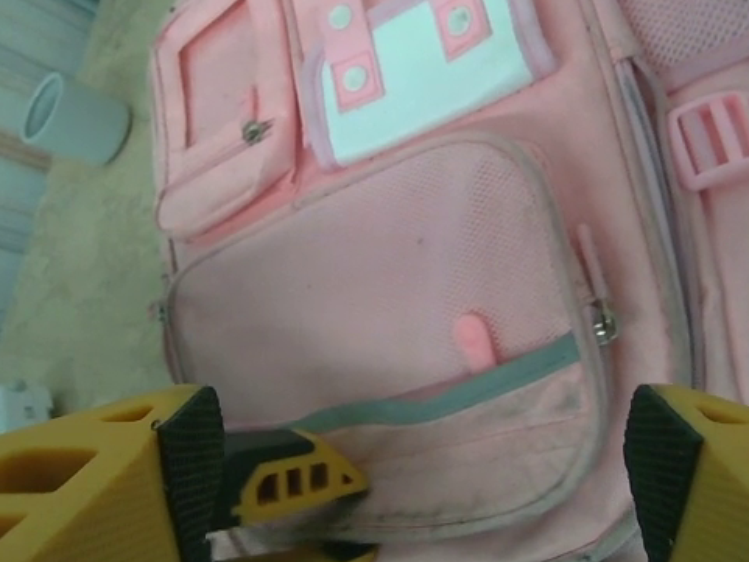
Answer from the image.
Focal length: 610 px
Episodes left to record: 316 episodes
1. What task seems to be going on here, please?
The gripper seems to be reaching toward a pink bag, perhaps to handle it or one of its zippers.
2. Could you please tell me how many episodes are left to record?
316 episodes
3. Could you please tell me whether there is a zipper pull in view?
Yes, there is a zipper pull in view.
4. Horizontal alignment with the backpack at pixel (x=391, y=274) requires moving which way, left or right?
left
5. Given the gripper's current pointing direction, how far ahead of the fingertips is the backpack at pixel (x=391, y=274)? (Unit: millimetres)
138 millimeters
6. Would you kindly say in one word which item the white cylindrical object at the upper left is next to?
Bag
